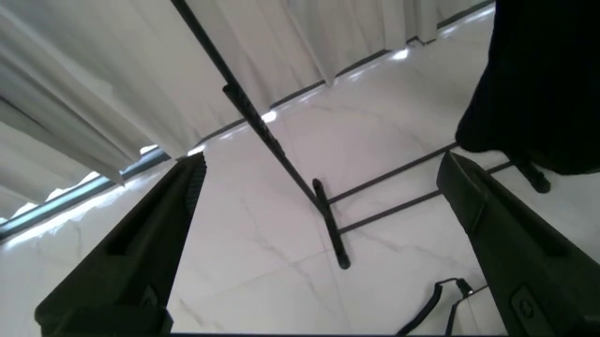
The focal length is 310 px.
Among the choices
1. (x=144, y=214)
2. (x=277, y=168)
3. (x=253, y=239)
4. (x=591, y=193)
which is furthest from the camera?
(x=277, y=168)

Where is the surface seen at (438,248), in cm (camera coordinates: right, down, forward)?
(48.5, 27.1, 105.5)

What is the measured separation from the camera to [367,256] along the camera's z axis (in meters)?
1.129

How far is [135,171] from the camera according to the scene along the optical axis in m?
1.868

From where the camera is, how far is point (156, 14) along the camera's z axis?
1.271 m

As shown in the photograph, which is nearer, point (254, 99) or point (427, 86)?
point (427, 86)

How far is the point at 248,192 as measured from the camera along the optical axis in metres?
1.513

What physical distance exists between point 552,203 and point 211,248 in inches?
52.75

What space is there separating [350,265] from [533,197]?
0.680m

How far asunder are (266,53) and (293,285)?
1.137 m

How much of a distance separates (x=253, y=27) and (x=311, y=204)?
0.888 metres

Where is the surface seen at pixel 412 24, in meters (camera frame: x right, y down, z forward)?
(0.594, -0.763, 1.574)

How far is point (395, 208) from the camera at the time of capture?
1.187 metres

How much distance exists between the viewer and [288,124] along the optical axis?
1.680 metres

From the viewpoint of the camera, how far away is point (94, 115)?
154.6 centimetres

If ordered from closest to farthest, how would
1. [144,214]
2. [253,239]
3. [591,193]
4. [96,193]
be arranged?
[144,214] < [591,193] < [253,239] < [96,193]

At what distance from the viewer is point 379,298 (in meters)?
1.035

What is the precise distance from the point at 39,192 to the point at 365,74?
209.0 cm

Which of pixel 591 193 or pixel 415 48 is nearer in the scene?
pixel 591 193

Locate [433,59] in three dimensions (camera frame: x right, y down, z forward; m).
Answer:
(0.689, -0.571, 1.547)

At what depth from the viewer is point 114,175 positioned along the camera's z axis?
1786 millimetres

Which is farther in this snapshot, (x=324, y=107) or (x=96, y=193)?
(x=96, y=193)

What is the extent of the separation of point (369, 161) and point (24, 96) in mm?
1583
